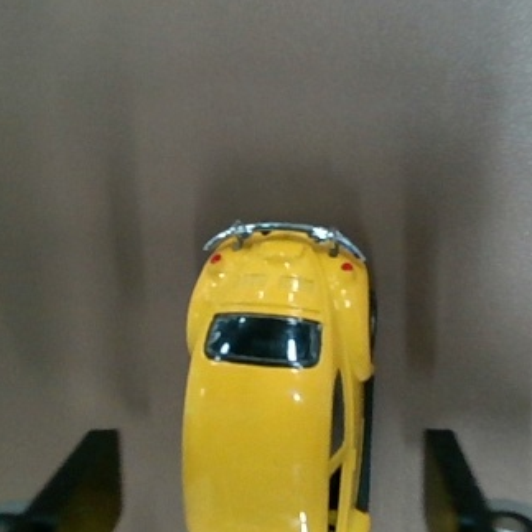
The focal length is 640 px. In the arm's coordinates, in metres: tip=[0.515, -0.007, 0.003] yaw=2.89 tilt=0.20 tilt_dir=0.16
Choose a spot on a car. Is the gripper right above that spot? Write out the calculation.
Car: pixel (274, 427)
Spot straight below the gripper: (271, 452)
Error right in the image ≈ 0.006 m
Error up in the image ≈ 0.019 m
Image right, in the arm's axes = (cos(yaw), sin(yaw)) = (cos(2.89), sin(2.89)) = (-0.969, 0.249)
Image up, in the arm's axes = (-sin(yaw), cos(yaw)) = (-0.249, -0.969)
Move = error right * image right + error up * image up = 0.006 * (-0.969, 0.249) + 0.019 * (-0.249, -0.969) = (-0.011, -0.017) m
Goal = tip + move = (0.515, -0.007) + (-0.011, -0.017) = (0.504, -0.024) m
Length of the move = sqrt((-0.011)^2 + (-0.017)^2) = 0.02025 m
Lined up (within 0.02 m)? 0.02025 >= 0.02, so no
